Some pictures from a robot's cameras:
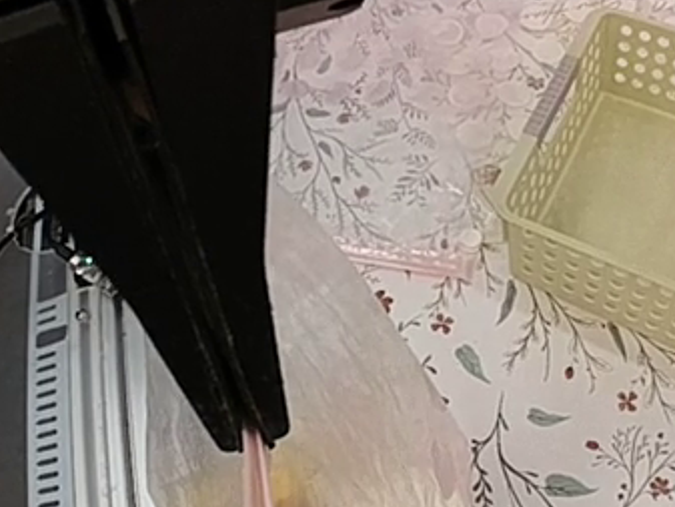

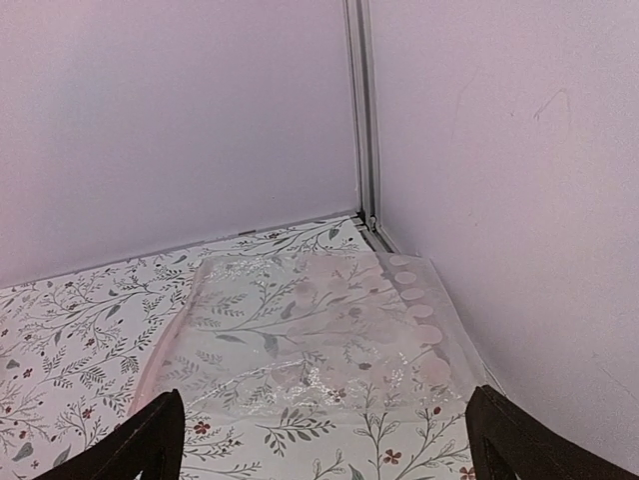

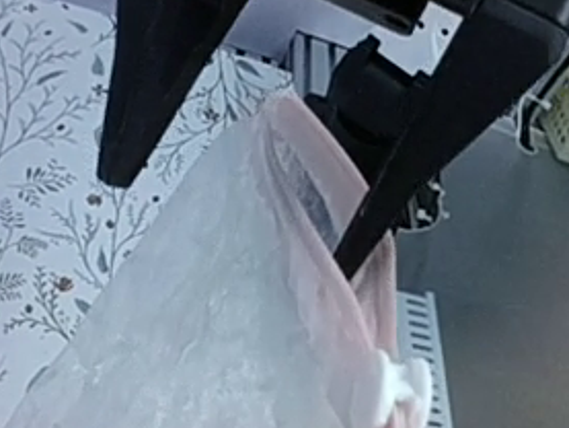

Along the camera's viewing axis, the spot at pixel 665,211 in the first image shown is 17.9 inches out.
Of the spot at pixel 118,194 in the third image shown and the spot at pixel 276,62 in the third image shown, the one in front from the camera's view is the spot at pixel 118,194 in the third image shown.
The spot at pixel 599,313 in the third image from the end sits 16.8 inches from the camera.
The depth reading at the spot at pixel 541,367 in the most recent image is 22.4 inches.
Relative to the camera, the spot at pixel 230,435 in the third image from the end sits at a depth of 4.3 inches.
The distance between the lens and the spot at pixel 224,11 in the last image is 7.5 inches.
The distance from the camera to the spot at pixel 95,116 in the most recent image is 22.8 inches.
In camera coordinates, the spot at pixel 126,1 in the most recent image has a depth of 6.2 inches.
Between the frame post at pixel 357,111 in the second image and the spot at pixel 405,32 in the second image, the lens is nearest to the spot at pixel 405,32 in the second image.
